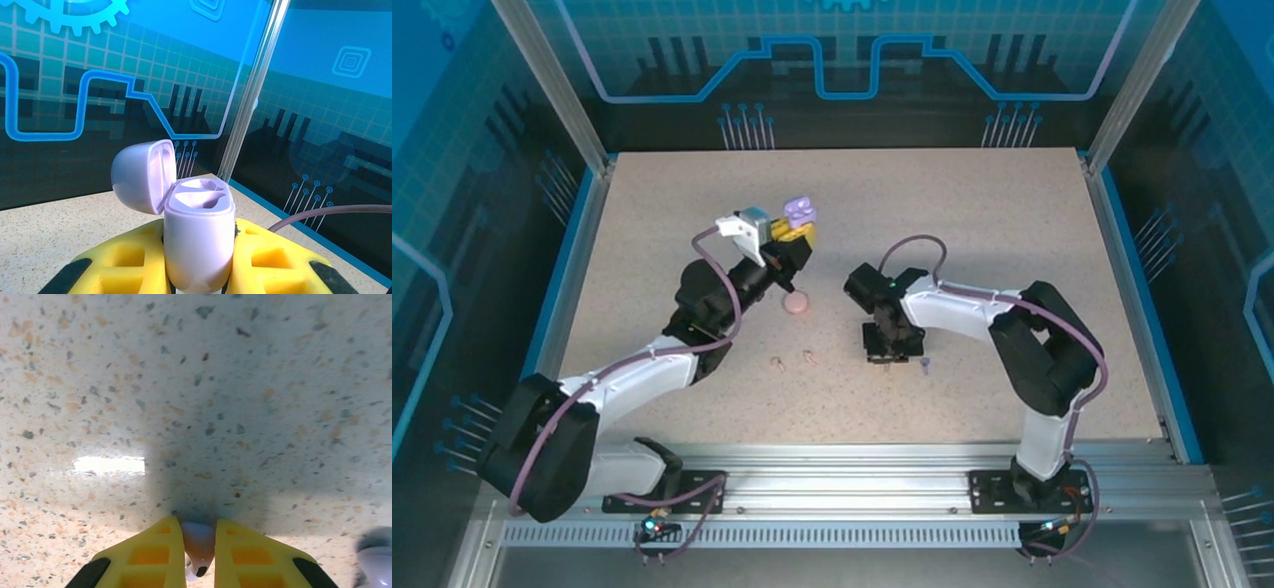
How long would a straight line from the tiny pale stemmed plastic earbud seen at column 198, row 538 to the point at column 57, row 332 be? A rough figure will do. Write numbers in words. seventy-nine millimetres
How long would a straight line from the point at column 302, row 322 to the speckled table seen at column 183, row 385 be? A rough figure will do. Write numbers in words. thirty-seven millimetres
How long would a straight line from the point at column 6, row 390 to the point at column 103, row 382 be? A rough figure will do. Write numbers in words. thirty-three millimetres
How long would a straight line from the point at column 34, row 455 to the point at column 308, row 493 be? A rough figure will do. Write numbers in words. one hundred millimetres
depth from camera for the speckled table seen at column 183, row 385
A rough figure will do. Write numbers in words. seventy-three millimetres
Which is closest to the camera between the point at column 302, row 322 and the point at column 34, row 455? the point at column 302, row 322
